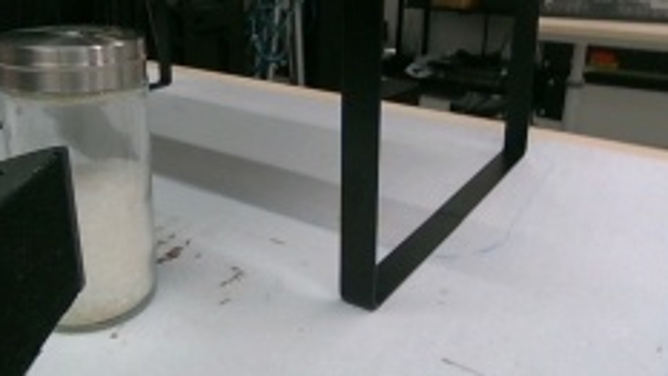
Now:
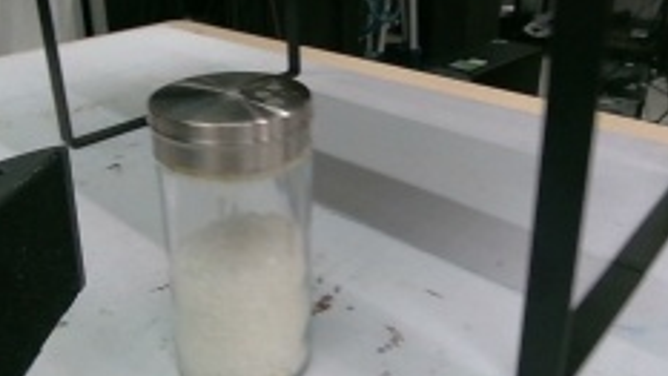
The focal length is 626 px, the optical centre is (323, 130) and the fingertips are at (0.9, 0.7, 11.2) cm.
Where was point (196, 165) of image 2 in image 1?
[36, 87]
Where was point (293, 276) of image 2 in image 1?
[132, 202]
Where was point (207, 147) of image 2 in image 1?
[47, 70]
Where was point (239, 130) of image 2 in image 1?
[76, 54]
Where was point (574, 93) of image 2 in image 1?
[355, 37]
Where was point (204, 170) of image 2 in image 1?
[44, 92]
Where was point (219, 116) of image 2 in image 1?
[58, 44]
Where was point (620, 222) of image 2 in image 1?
[448, 183]
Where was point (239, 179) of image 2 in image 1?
[77, 101]
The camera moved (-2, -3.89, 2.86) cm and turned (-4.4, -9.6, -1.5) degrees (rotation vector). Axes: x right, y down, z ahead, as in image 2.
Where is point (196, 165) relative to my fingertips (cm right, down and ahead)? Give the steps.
Match in image 1: (36, 87)
Lens distortion: small
Without the rotation = (36, 87) rotated by (4.4, 9.6, 1.5) degrees = (155, 36)
Shift in y = 36 - 165 = -129 px
Pixels from centre = 36 - 130 = -94 px
Depth = (focal length * move down - pixels from centre * move ahead) / shift = (626 * (-3.89) - (-94) * 2.86) / (-129) = (-2435.14 - (-268.84)) / (-129) = -2166.3 / (-129) = 16.8 cm
Right of the camera = (x - centre x) * depth / focal length = (196 - 323) * 16.8 / 626 = -3.4 cm
Down from the camera = (y - centre y) * depth / focal length = (165 - 130) * 16.8 / 626 = 0.9 cm
From the fingertips = (right, down, depth) - fingertips = (-3.4, 0.9, 16.8) - (0.9, 0.7, 11.2) = (-4.3, 0.2, 5.6) cm
Is that point where the fingertips would close? no
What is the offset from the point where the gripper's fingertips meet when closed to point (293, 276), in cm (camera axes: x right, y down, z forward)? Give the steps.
Match in image 1: (132, 202)
Lens distortion: small
Without the rotation = (132, 202) rotated by (4.4, 9.6, 1.5) degrees = (242, 148)
Shift in y = 148 - 276 = -128 px
Pixels from centre = 148 - 130 = 18 px
Depth = (focal length * move down - pixels from centre * move ahead) / shift = (626 * (-3.89) - 18 * 2.86) / (-128) = (-2435.14 - 51.48) / (-128) = -2486.62 / (-128) = 19.4 cm
Right of the camera = (x - centre x) * depth / focal length = (293 - 323) * 19.4 / 626 = -0.9 cm
Down from the camera = (y - centre y) * depth / focal length = (276 - 130) * 19.4 / 626 = 4.5 cm
From the fingertips = (right, down, depth) - fingertips = (-0.9, 4.5, 19.4) - (0.9, 0.7, 11.2) = (-1.8, 3.8, 8.2) cm
Is that point where the fingertips would close? no
